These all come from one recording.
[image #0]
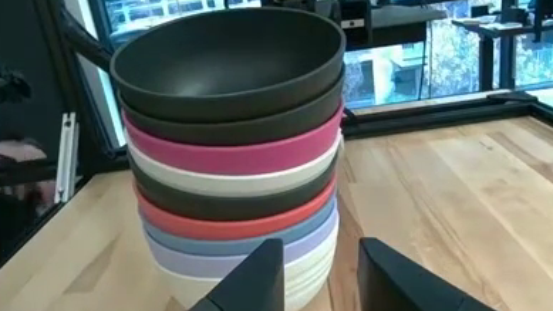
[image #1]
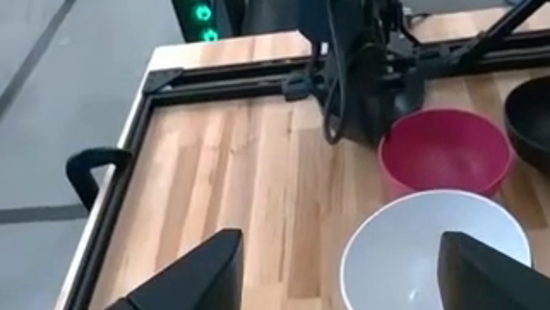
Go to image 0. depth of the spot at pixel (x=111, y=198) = 67.6cm.
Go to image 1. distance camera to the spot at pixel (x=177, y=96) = 92.8cm.
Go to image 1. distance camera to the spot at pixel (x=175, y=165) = 82.3cm.
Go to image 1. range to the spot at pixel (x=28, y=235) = 203.4cm.
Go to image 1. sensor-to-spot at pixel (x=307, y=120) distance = 84.3cm.
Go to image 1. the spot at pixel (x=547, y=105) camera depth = 69.9cm.
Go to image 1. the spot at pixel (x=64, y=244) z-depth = 195.7cm.
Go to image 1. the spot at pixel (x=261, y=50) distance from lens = 99.0cm.
